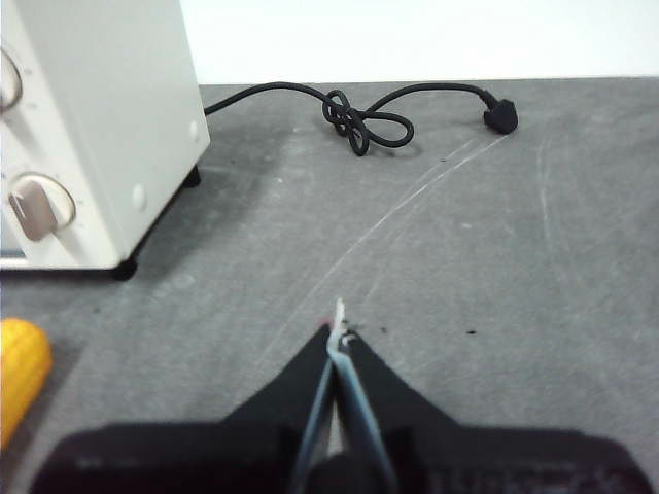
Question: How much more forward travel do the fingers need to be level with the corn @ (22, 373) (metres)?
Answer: The fingertips would draw even with the corn @ (22, 373) after a forward move of 0.086 m.

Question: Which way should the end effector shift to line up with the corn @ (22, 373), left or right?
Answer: The corn @ (22, 373) lies to the gripper's left.

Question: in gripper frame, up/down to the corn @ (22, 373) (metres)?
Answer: According to the wrist camera, the corn @ (22, 373) sits relative to the claw's center line at 0.076 m down.

